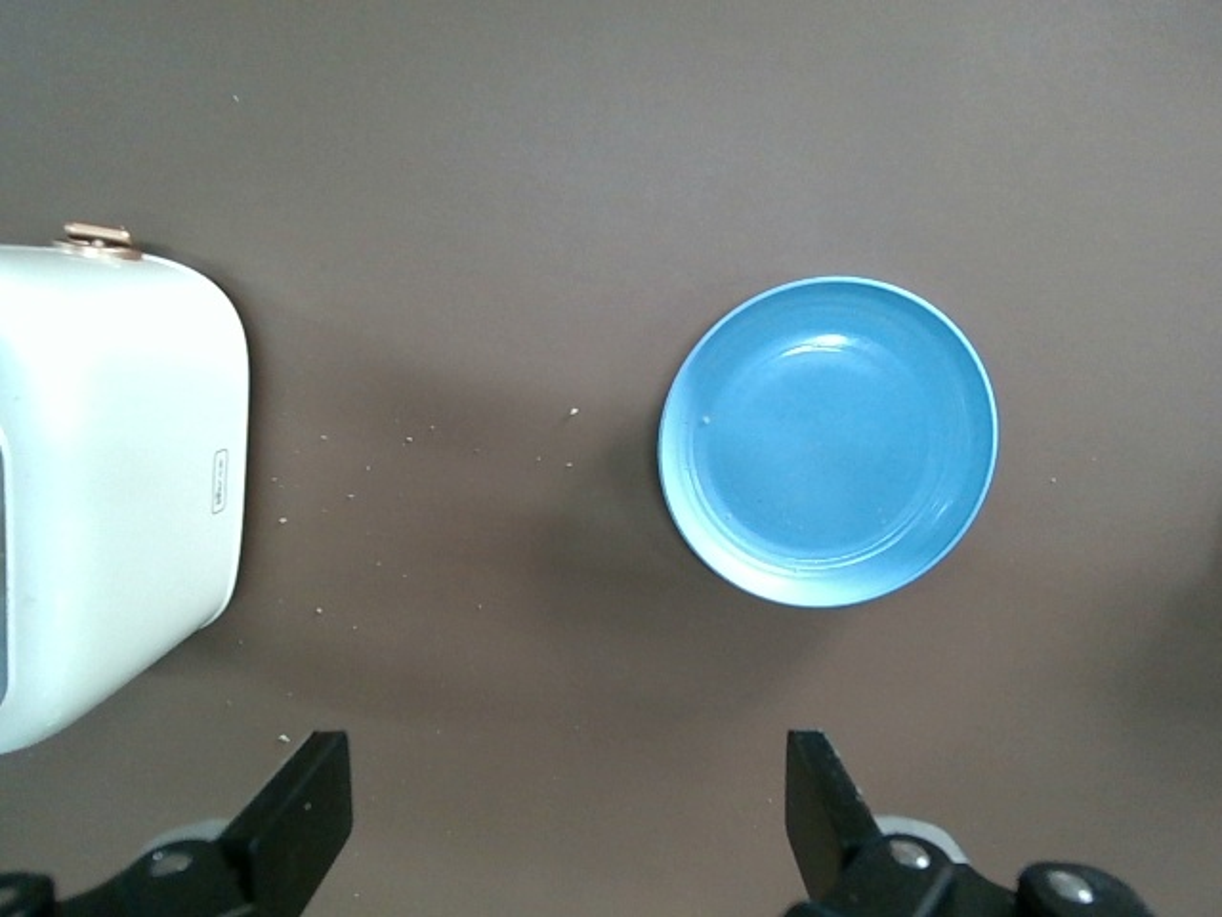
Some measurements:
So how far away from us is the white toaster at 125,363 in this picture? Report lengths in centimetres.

It's 32.9 centimetres away.

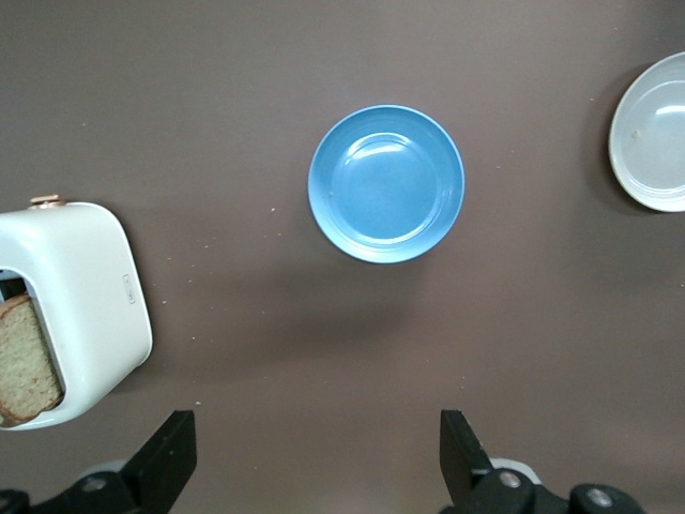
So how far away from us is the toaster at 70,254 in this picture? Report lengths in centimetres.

It's 42.6 centimetres away.

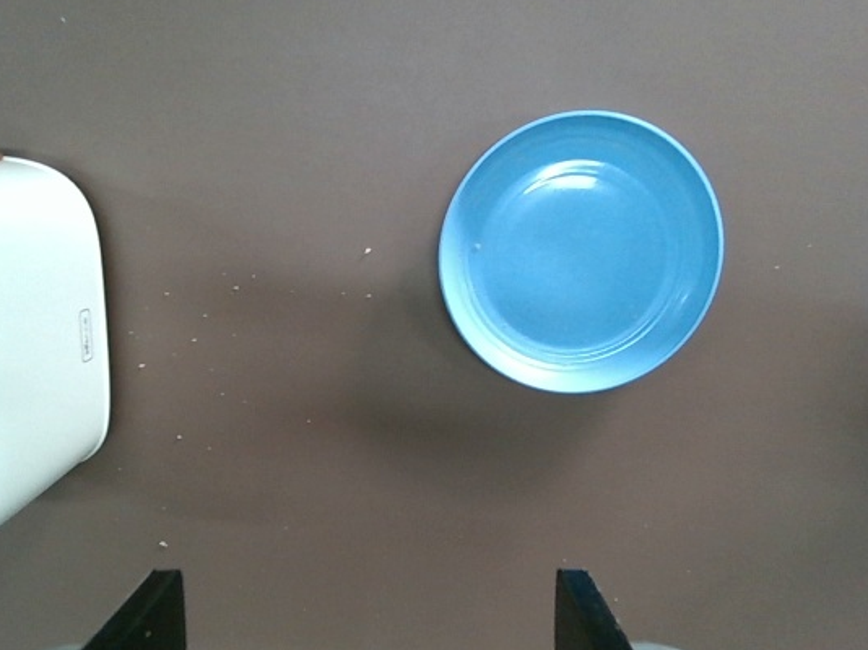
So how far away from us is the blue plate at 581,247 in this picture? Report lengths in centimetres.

It's 45.6 centimetres away.

